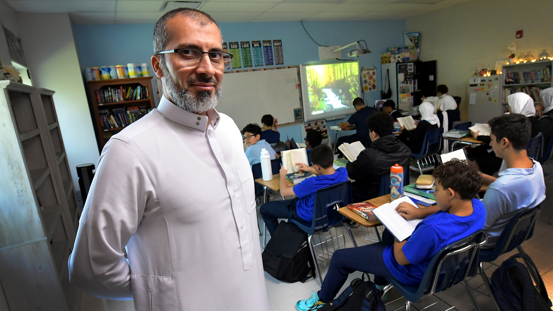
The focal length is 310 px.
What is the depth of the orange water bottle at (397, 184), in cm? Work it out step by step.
Edge pixels: (396, 163), (397, 199)
Physical span ≈ 23.6 cm
Span in the image = √((397 - 396)² + (199 - 163)²) = 36 px
Depth = focal length · physical span / span in the image = 310 · 23.6 / 36 = 203.2 cm
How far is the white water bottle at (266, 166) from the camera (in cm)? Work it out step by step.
Edge pixels: (263, 148), (268, 180)
Physical span ≈ 30.9 cm
Span in the image = √((268 - 263)² + (180 - 148)²) = 32 px
Depth = focal length · physical span / span in the image = 310 · 30.9 / 32 = 299.3 cm
